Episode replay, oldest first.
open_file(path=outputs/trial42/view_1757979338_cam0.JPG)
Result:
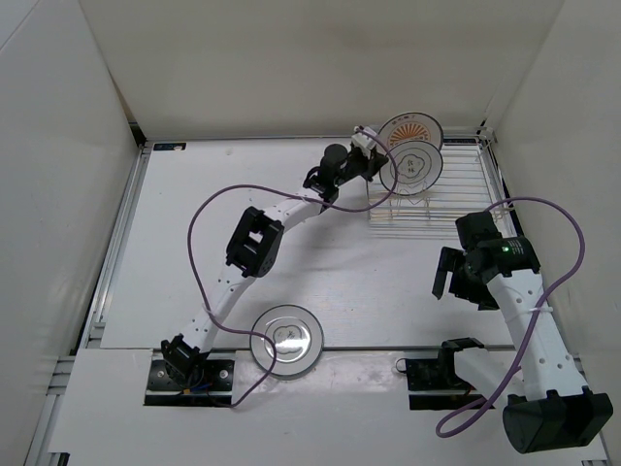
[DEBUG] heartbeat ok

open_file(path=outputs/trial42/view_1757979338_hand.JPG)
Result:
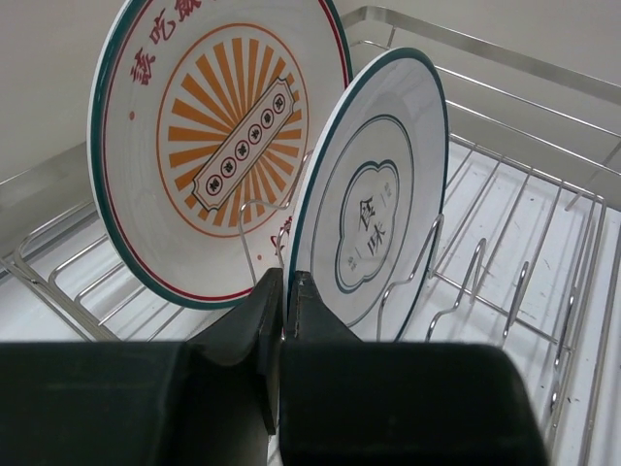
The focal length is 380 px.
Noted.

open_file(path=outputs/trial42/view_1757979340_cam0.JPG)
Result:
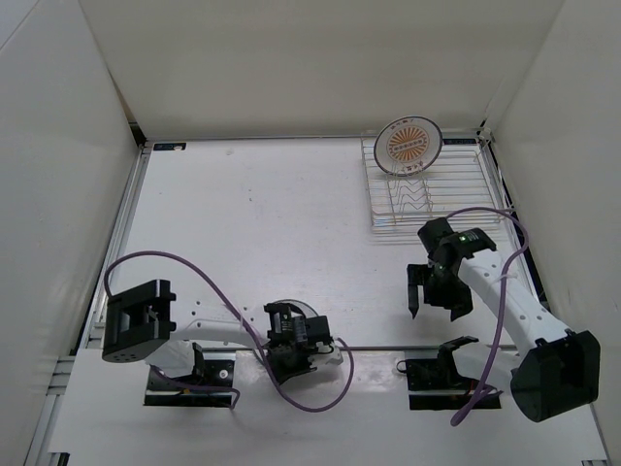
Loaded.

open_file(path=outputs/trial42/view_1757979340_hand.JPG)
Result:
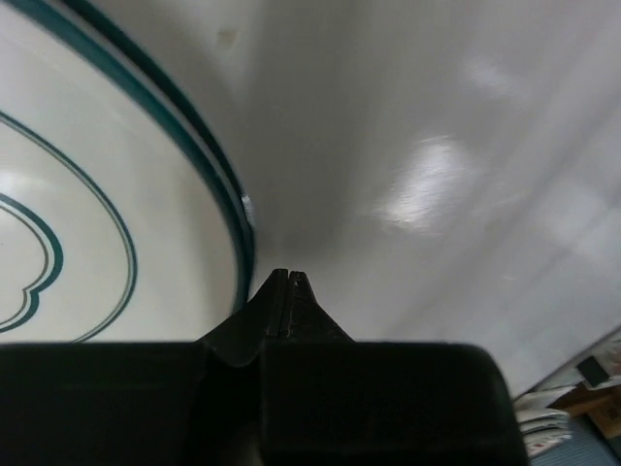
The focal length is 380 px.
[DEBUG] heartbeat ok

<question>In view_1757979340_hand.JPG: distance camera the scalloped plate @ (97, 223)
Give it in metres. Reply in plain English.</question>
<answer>The scalloped plate @ (97, 223) sits about 0.108 metres away.</answer>
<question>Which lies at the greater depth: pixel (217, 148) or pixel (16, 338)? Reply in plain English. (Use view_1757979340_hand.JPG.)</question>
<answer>That's pixel (16, 338).</answer>
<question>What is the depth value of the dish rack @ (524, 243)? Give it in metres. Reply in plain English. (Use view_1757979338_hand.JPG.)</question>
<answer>Approximately 0.343 metres.</answer>
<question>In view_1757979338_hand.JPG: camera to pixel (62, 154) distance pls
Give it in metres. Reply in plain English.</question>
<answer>I'd say 0.301 metres.</answer>
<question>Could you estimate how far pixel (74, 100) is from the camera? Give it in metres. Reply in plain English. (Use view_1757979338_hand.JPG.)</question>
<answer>Around 0.288 metres.</answer>
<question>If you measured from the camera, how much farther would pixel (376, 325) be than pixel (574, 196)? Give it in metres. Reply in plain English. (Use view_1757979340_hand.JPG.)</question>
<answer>0.040 metres.</answer>
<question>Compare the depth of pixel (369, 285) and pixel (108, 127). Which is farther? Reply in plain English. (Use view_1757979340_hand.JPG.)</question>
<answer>My answer is pixel (369, 285).</answer>
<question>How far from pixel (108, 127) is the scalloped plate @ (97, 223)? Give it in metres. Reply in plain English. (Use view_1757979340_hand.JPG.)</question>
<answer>About 0.031 metres, straight-line.</answer>
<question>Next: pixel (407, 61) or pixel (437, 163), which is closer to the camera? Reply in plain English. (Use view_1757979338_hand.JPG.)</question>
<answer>It's pixel (407, 61).</answer>
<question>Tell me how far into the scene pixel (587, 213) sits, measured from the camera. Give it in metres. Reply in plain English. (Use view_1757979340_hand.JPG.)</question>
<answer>Somewhere near 0.204 metres.</answer>
